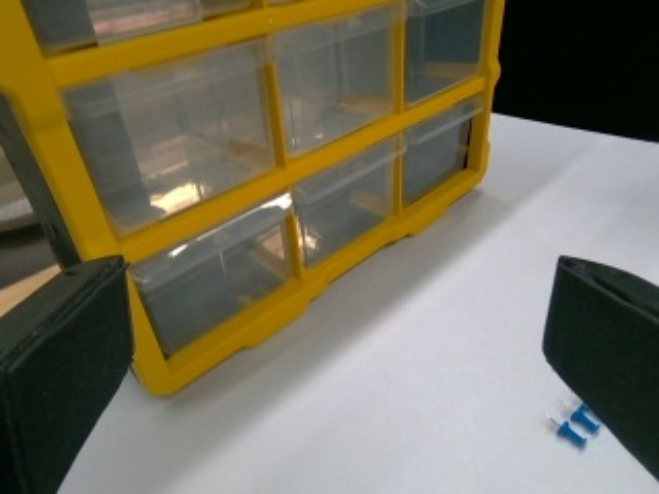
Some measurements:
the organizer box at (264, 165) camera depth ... 28.5 cm.
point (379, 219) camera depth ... 40.5 cm.
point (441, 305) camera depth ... 35.3 cm.
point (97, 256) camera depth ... 21.7 cm.
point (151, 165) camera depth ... 23.0 cm.
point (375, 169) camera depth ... 37.5 cm.
